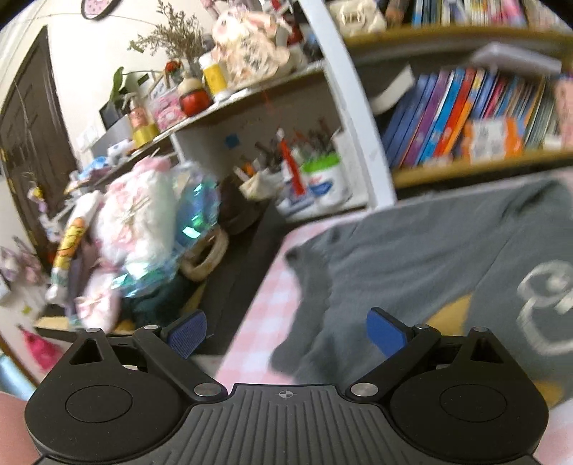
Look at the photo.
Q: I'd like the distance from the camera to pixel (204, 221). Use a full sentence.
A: From where the picture was taken, pixel (204, 221) is about 37.3 cm away.
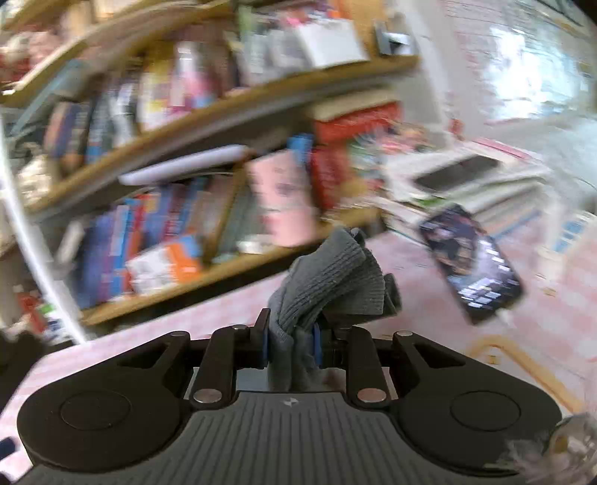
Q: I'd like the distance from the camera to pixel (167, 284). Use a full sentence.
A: From where the picture was taken, pixel (167, 284) is about 52.2 cm away.
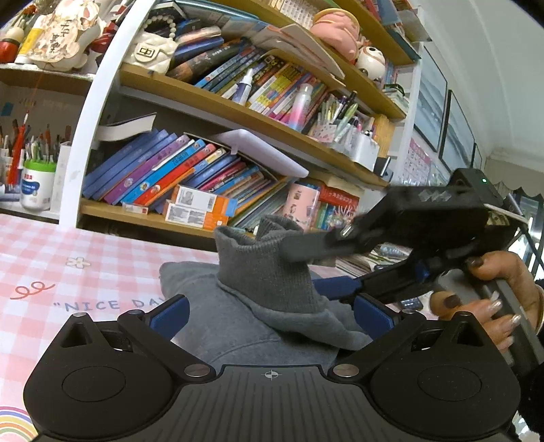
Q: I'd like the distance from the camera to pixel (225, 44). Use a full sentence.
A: From where the picture was taken, pixel (225, 44) is about 49.6 cm away.
